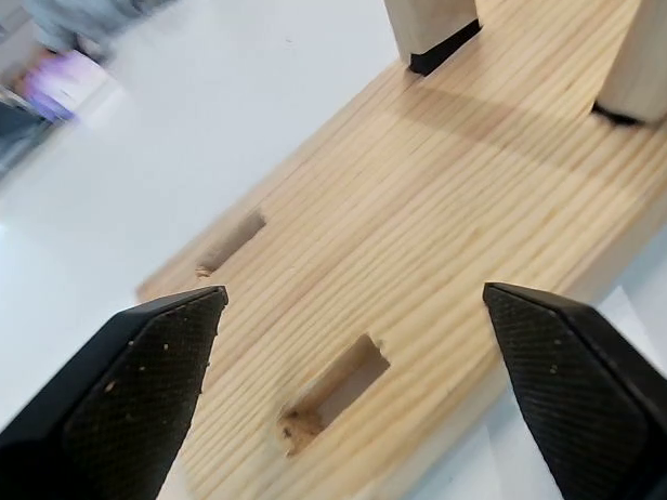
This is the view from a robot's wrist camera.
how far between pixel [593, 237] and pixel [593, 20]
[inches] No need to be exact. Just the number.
4
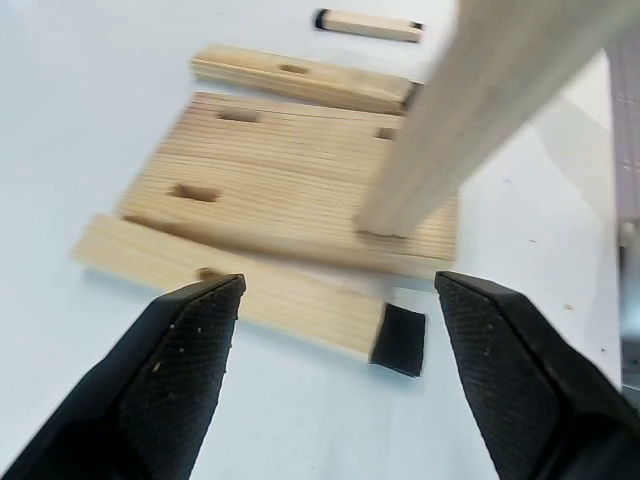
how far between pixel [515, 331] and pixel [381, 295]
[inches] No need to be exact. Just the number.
5
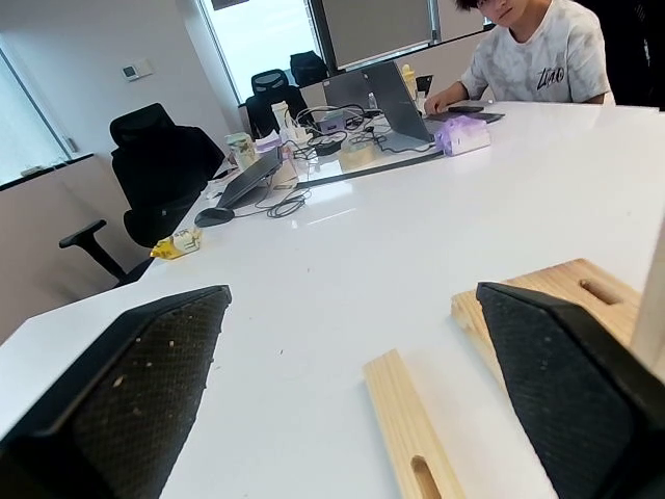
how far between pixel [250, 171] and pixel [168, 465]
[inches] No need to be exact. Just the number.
41
